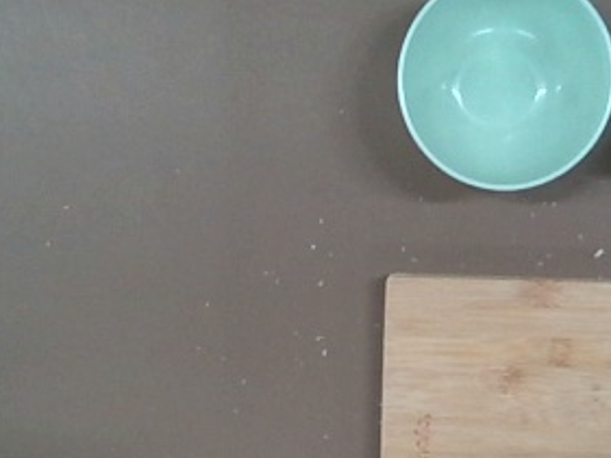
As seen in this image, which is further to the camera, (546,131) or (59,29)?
(59,29)

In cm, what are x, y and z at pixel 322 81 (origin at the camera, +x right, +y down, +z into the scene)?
(1.2, -8.9, 52.6)

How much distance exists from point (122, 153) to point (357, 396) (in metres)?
0.213

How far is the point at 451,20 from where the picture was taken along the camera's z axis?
1.577 ft

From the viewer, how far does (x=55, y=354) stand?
562 mm

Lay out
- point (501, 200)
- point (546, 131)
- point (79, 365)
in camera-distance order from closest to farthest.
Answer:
point (546, 131), point (501, 200), point (79, 365)

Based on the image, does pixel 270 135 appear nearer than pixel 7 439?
Yes

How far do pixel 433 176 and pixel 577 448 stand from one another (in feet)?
0.639

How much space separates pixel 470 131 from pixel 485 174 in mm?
34

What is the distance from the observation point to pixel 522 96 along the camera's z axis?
0.498 metres

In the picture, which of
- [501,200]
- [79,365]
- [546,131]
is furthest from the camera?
[79,365]

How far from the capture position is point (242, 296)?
543 mm

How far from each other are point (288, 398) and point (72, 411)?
143 millimetres

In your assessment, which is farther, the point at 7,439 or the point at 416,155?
the point at 7,439

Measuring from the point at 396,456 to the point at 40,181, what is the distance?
0.285 metres

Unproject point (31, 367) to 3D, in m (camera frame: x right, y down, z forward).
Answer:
(-0.178, 0.092, 0.565)

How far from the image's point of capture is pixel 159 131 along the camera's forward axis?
1.777 ft

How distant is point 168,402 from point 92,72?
0.700 ft

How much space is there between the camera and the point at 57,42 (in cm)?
54.5

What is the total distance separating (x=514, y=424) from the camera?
515mm

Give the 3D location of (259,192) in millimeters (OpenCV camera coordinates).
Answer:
(-27, -22, 537)

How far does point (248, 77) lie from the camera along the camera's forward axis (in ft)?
1.745

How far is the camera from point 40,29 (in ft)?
1.790
